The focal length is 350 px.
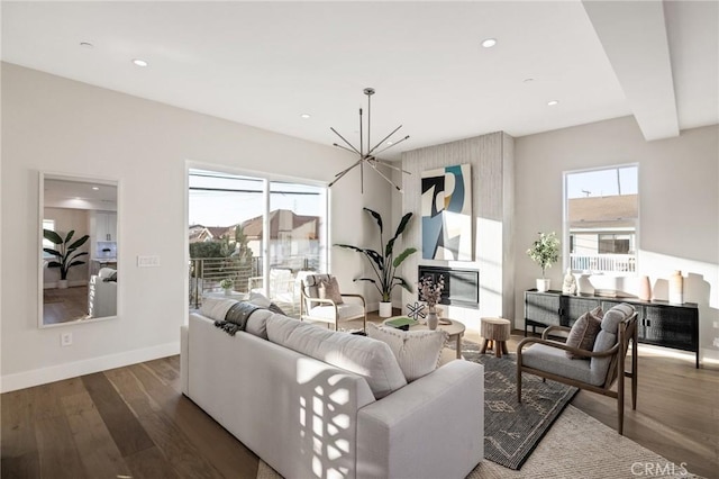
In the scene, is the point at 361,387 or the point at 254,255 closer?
the point at 361,387

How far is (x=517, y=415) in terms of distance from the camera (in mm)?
2744

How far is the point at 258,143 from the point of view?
502cm

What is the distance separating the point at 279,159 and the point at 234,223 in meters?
1.18

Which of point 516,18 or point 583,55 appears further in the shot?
point 583,55

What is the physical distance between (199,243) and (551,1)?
4320 mm

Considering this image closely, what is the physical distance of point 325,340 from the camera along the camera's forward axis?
76.9 inches

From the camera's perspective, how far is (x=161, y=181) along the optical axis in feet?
13.5

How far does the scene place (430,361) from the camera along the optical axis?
1.95 metres

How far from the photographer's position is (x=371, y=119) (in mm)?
4566

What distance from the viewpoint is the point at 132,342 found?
3889mm

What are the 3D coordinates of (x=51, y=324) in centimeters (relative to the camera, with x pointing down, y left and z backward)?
(81, 296, -337)

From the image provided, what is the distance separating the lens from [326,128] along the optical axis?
16.4 feet

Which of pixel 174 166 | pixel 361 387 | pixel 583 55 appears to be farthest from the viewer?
pixel 174 166

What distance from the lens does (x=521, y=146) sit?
5500 mm

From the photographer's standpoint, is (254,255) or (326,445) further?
(254,255)

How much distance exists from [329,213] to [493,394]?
3815 millimetres

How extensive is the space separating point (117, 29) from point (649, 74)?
4.11m

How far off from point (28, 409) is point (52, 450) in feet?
2.70

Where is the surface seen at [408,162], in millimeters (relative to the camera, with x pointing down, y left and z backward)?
(-1397, -887, -6375)

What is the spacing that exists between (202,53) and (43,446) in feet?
10.2

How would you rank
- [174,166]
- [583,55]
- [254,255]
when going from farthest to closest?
1. [254,255]
2. [174,166]
3. [583,55]

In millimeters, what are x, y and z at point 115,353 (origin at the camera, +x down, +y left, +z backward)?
(1221, 2617, -3762)
